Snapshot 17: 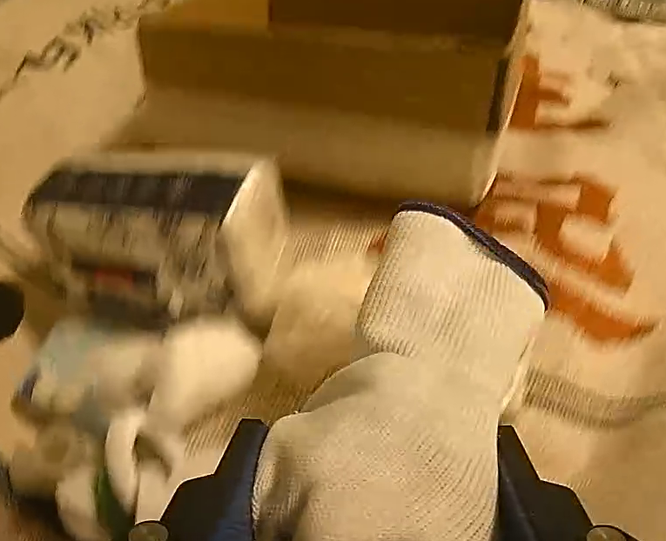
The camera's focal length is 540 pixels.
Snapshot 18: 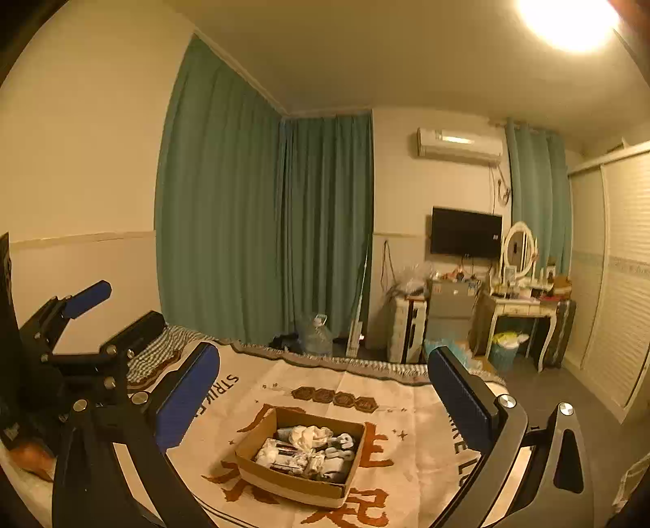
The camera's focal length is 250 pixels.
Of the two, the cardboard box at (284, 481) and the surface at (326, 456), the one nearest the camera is the cardboard box at (284, 481).
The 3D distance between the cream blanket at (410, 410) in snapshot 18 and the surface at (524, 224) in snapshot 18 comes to 2163 mm.
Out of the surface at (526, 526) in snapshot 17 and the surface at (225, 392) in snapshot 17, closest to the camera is the surface at (526, 526) in snapshot 17.
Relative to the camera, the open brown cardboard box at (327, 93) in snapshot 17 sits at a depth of 264 mm.
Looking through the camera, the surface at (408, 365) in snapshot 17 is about 106 mm away.
